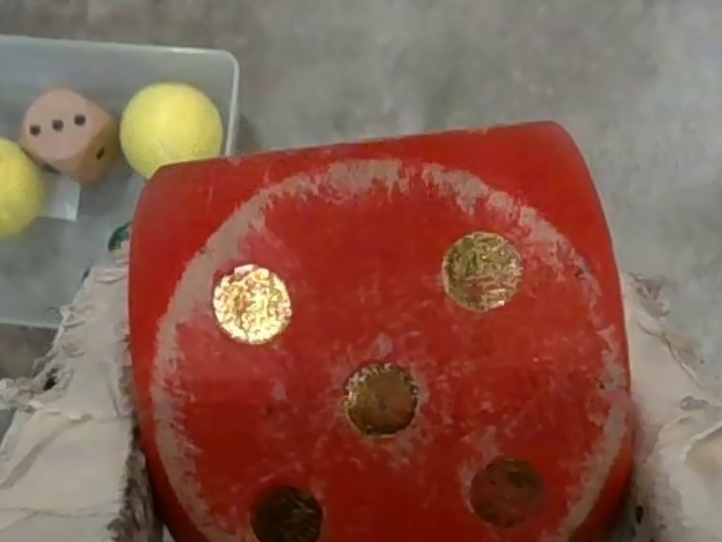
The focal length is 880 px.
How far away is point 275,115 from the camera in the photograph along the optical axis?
0.607 m

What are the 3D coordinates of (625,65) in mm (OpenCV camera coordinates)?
(177, -138, 616)

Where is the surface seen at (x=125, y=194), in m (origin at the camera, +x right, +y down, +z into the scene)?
(-0.165, -0.052, 0.598)

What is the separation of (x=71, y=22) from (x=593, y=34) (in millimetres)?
364

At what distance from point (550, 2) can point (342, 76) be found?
0.152 m

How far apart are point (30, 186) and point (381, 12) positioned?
0.266 meters

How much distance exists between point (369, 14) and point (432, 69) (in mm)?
59

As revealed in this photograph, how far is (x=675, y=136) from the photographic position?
0.611 metres

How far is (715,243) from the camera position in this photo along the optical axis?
603mm

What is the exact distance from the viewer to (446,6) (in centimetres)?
61.9

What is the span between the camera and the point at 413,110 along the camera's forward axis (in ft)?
2.001

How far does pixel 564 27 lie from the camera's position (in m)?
0.619

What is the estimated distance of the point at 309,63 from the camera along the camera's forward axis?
61.2cm

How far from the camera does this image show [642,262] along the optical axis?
1.972 ft

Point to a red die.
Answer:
(379, 378)
